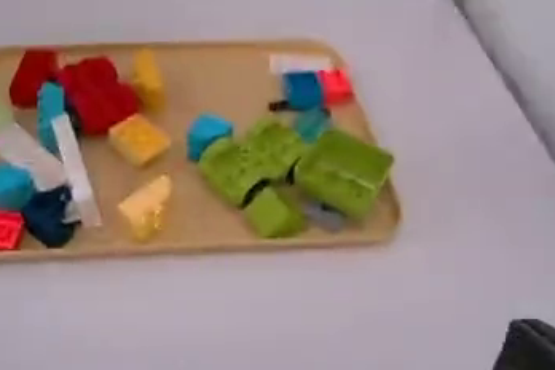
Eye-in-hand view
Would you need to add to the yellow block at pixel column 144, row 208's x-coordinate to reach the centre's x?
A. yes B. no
A.
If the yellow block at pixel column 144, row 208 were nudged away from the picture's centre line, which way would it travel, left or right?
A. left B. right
A.
